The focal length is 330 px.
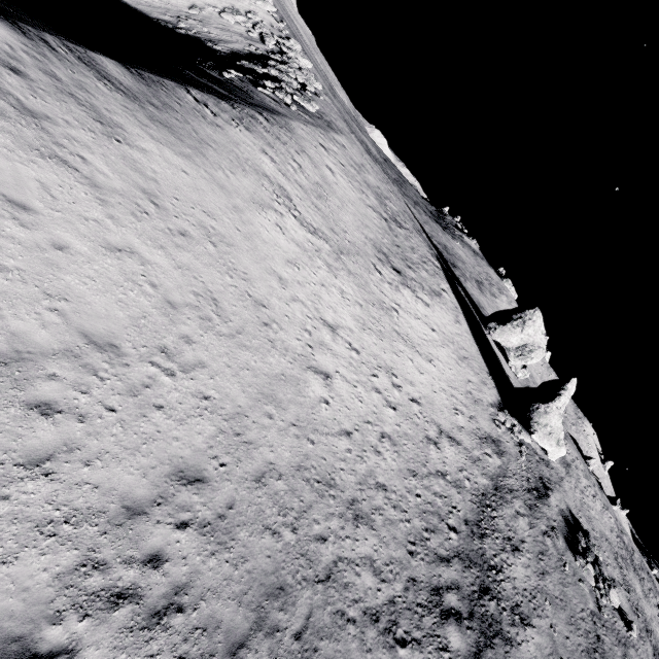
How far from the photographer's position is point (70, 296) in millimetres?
8203

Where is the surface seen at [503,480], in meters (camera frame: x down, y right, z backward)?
(10.84, 12.46, -23.67)

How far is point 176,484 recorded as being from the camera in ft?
27.9

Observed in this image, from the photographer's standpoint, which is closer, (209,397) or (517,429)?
(209,397)

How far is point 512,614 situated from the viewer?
16953 mm

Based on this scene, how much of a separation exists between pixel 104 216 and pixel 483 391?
2968 cm

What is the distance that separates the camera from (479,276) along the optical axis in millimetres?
79250

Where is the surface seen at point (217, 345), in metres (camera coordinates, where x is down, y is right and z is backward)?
(0.56, -3.89, -11.47)

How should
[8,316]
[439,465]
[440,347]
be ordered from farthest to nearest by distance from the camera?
1. [440,347]
2. [439,465]
3. [8,316]

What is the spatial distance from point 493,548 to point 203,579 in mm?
17807

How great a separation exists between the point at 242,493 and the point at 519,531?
20.8 metres

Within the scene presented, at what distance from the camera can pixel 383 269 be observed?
86.1ft

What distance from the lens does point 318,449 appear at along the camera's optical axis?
13.3 metres

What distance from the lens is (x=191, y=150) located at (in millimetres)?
14148

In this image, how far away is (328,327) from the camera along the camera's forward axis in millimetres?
17547

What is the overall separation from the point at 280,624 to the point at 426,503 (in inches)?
407

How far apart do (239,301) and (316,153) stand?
707 inches

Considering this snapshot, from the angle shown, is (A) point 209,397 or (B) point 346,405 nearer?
(A) point 209,397

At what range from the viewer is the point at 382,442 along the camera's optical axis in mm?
16812

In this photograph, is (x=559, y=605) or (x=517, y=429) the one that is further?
(x=517, y=429)

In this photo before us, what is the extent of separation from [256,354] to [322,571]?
775 centimetres

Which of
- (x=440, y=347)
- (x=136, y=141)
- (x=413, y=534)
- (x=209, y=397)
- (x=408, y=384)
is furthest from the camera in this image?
(x=440, y=347)

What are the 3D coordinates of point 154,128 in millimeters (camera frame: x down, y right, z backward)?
(-7980, -6919, -13062)
